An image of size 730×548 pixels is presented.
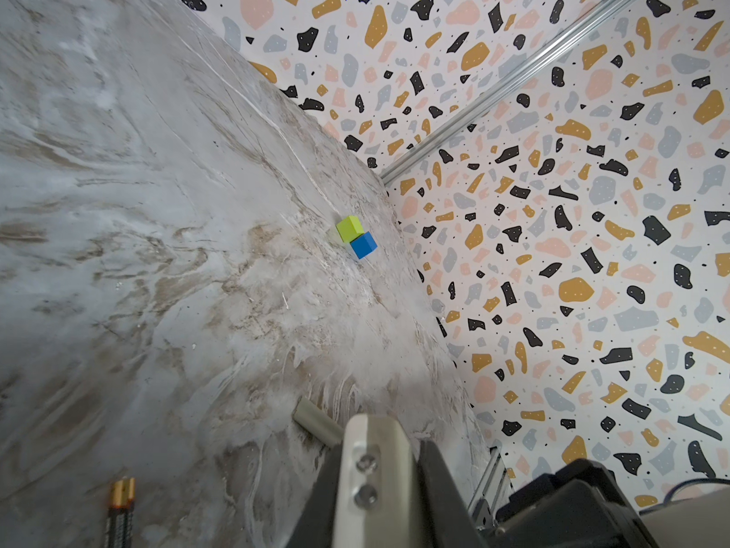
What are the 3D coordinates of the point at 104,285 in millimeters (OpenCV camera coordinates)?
(-164, 7, 203)

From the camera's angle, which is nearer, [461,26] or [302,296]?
[302,296]

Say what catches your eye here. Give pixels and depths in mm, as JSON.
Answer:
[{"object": "loose battery", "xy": [122, 503], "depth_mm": 156}, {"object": "remote", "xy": [316, 422], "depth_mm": 280}]

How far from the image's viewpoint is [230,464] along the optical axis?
212 millimetres

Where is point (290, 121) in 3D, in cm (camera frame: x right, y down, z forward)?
(-12.4, -23.9, 53.9)

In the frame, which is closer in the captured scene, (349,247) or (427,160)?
(349,247)

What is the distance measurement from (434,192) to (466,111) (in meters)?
0.203

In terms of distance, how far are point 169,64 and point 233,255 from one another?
0.218m

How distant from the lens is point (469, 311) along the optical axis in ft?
2.510

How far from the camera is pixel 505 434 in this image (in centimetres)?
68.2

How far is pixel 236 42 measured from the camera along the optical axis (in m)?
0.525

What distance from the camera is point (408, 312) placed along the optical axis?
0.599m

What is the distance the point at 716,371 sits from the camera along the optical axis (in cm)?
53.2

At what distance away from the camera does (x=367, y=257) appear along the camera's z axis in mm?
554

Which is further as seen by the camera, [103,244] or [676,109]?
[676,109]

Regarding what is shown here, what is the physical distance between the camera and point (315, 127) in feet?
2.043

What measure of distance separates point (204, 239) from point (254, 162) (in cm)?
15.6

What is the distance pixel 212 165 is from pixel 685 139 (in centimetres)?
86.5
